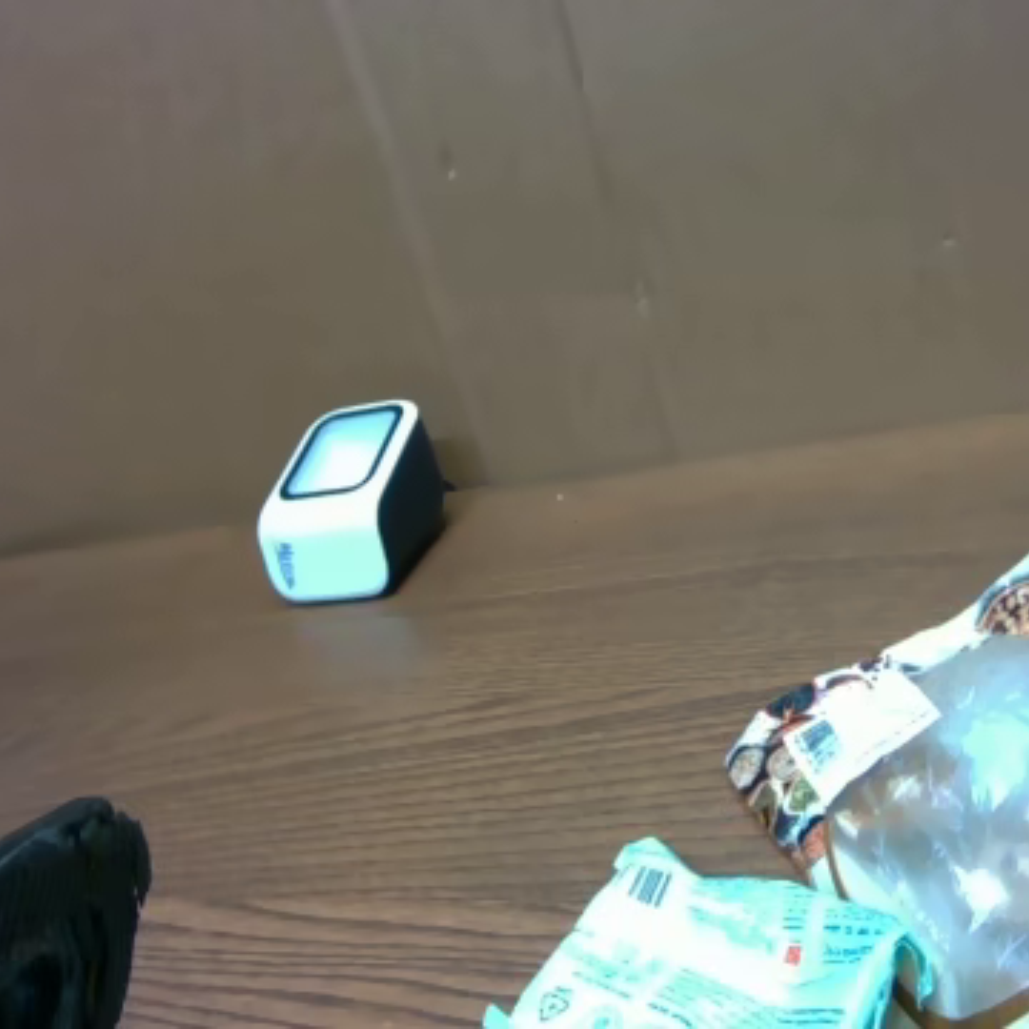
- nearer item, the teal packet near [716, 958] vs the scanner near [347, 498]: teal packet
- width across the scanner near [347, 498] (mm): 120
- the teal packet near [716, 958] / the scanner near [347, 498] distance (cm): 38.2
